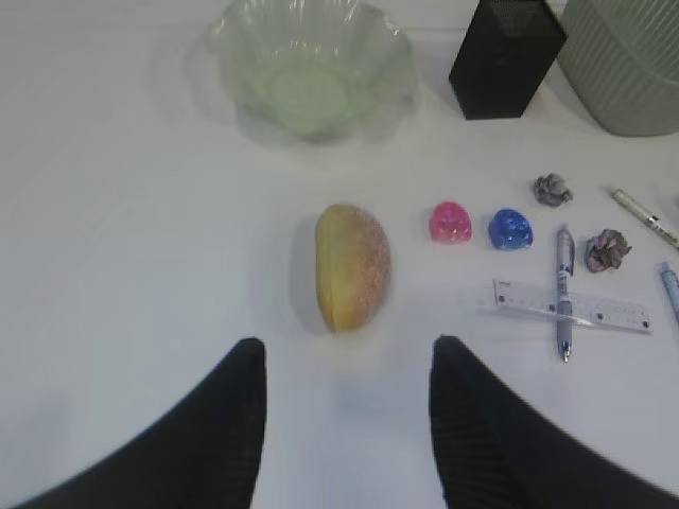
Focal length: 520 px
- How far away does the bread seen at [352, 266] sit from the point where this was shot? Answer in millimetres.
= 400
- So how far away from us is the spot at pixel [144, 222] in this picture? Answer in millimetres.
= 462
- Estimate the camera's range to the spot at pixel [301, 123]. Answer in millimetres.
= 545
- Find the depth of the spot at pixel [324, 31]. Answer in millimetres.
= 611
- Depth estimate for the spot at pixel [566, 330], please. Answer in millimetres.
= 458
